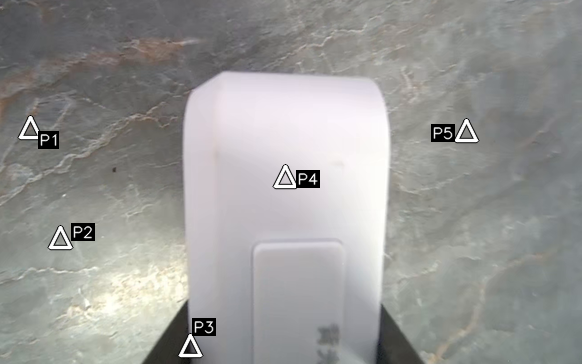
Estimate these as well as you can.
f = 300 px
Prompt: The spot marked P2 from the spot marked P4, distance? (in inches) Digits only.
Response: 5.8

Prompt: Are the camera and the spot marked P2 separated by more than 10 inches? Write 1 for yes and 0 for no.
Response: 0

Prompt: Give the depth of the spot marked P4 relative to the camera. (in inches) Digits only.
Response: 2.3

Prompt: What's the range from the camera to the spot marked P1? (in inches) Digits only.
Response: 5.2

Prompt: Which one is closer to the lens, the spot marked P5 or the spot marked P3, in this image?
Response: spot marked P3

